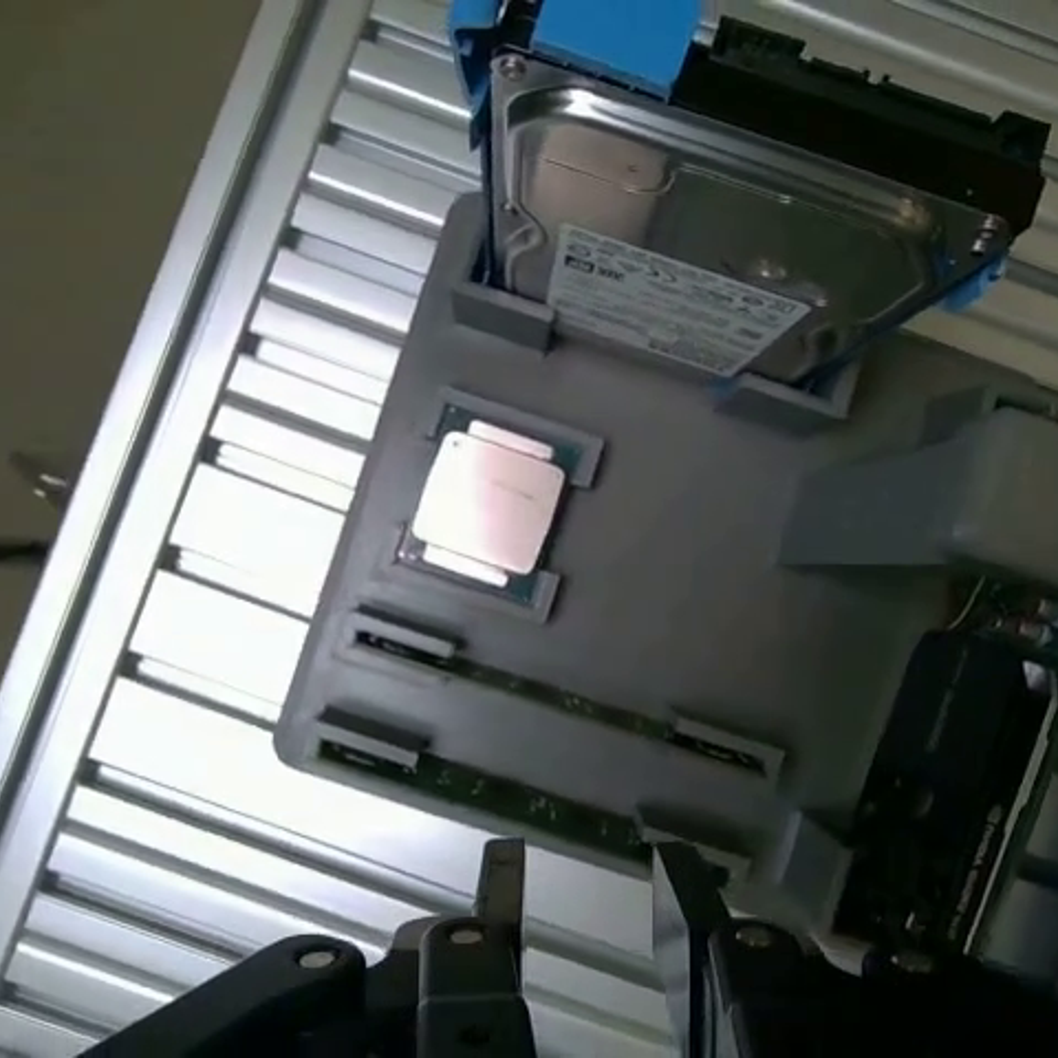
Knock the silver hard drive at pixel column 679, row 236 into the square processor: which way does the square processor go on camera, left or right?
Left.

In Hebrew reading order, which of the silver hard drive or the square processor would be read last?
The square processor.

